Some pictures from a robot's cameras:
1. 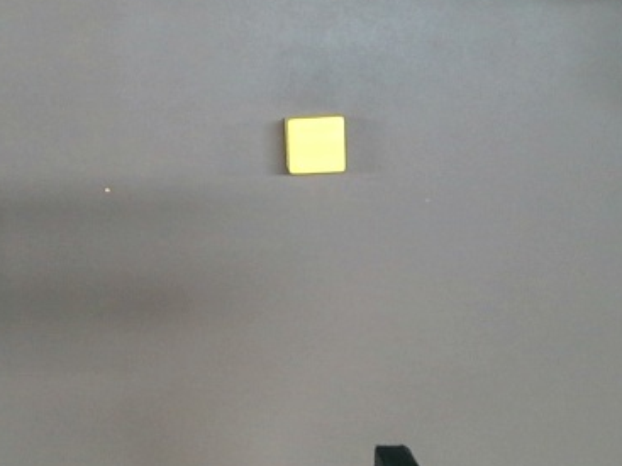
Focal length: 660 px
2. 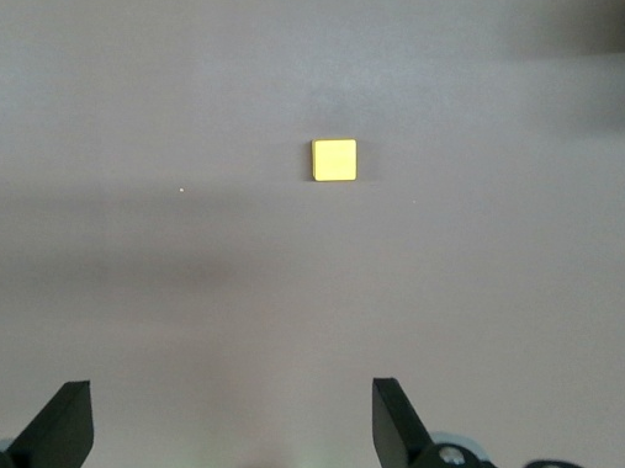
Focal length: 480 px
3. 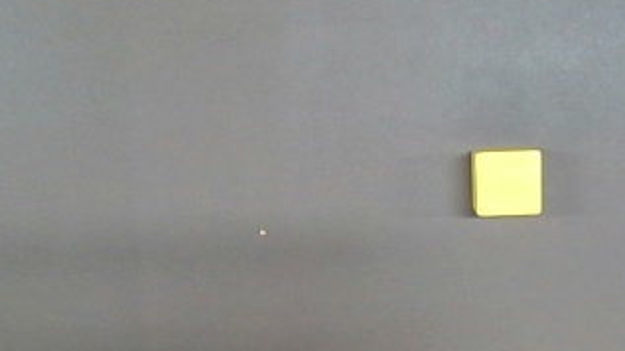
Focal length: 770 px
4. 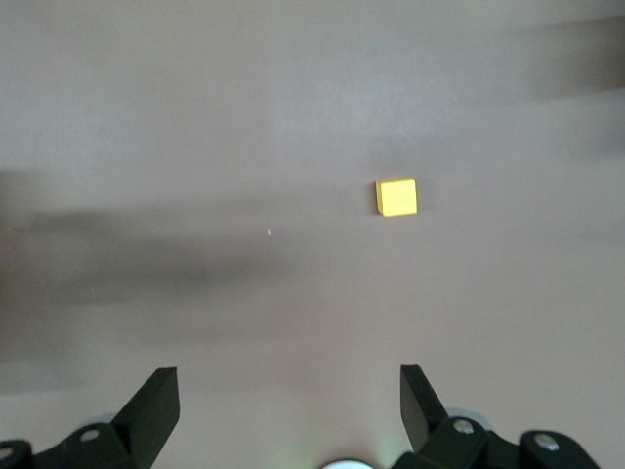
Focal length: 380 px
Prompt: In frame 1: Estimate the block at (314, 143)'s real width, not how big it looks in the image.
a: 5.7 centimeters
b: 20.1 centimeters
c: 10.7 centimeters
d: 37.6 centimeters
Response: a

